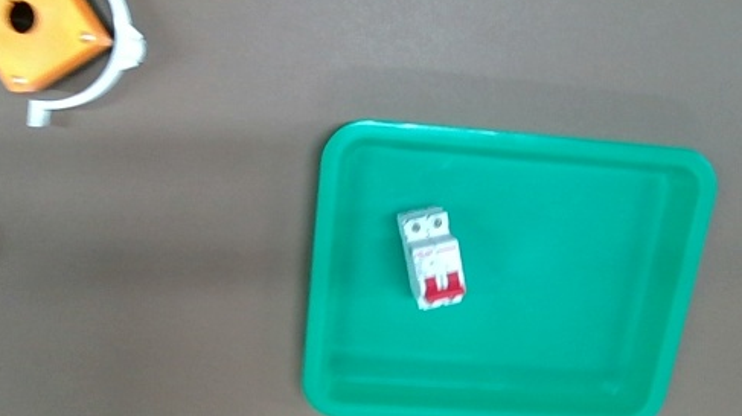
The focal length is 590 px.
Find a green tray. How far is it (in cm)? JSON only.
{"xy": [579, 233], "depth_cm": 51.8}
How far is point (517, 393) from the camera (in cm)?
54.7
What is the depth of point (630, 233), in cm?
52.0
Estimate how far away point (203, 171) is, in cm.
49.0
